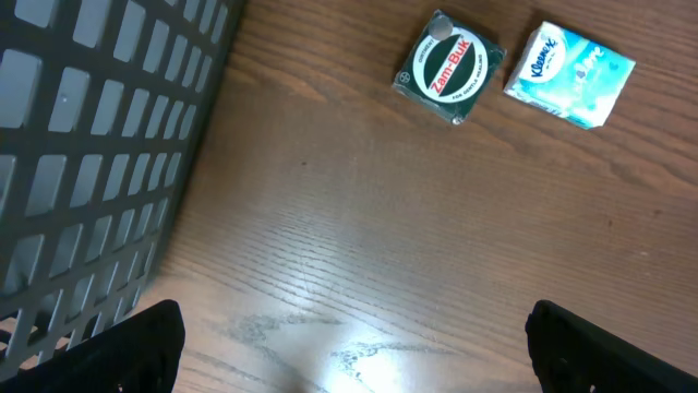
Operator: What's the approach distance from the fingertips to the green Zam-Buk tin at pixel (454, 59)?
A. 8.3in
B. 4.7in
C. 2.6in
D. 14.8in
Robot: A
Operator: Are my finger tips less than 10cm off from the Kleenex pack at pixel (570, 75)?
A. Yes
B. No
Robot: B
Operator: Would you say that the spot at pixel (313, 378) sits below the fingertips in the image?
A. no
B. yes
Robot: B
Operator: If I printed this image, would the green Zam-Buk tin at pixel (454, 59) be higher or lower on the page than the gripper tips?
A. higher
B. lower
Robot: A
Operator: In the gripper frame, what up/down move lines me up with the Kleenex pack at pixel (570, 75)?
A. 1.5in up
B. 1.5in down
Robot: A
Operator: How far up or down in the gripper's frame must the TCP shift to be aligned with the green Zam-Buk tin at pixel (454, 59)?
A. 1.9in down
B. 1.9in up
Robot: B
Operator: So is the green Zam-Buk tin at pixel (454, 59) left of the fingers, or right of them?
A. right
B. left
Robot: A
